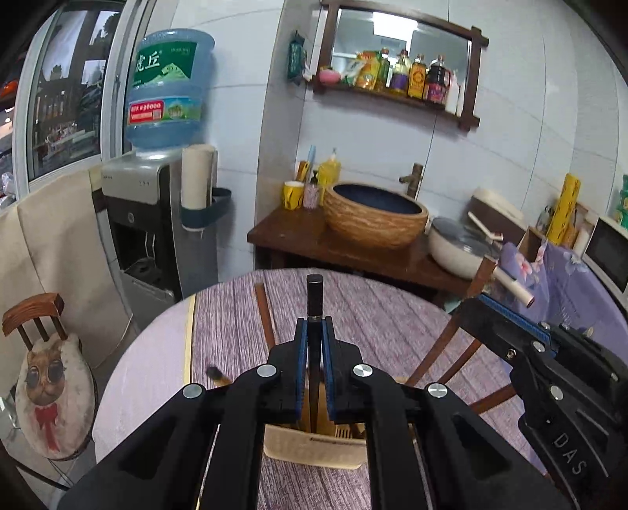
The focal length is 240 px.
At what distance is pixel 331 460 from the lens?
0.212 m

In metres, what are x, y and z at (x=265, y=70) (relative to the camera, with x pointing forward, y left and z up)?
(0.540, 0.149, 0.581)

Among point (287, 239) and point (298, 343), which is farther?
point (287, 239)

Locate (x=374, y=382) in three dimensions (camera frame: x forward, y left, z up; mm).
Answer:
(70, -19, -39)

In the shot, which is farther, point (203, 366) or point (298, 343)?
point (203, 366)

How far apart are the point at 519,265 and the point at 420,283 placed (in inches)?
14.96

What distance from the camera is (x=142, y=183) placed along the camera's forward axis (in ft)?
1.603

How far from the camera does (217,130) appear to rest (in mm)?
663

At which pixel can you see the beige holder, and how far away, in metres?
(314, 447), 0.175 metres

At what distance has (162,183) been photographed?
50.4 cm

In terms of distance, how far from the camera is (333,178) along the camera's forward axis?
99.8 cm

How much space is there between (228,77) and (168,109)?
9.40 inches

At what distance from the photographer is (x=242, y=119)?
24.95 inches

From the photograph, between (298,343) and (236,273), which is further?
(236,273)

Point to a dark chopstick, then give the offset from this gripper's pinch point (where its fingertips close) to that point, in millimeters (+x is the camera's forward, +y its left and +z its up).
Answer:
(315,298), offset (-18, -1, 18)

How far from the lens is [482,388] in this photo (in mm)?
346

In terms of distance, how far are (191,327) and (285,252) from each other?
44.1 cm

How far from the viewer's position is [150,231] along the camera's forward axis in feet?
1.901

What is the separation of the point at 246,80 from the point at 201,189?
1.253ft
